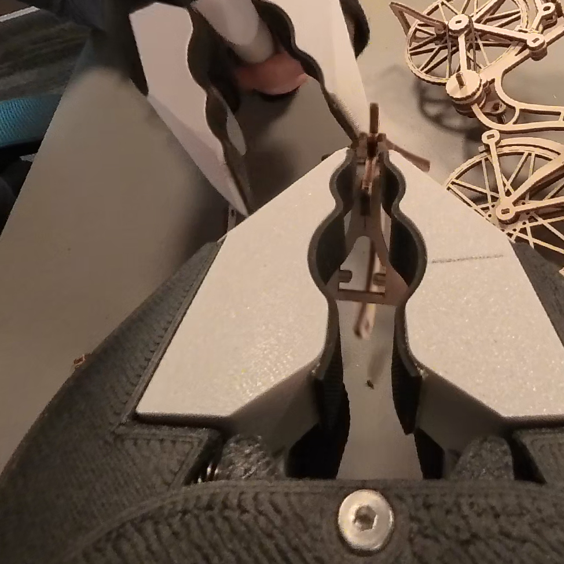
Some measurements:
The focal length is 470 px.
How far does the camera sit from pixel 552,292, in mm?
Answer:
77 millimetres
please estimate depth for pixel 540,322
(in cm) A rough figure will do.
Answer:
7 centimetres
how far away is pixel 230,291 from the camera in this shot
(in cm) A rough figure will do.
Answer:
9 centimetres
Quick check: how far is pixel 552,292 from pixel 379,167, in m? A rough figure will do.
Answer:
0.07 metres
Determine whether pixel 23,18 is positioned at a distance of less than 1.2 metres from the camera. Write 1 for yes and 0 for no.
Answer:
0
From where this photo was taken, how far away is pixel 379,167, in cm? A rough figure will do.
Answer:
14 centimetres
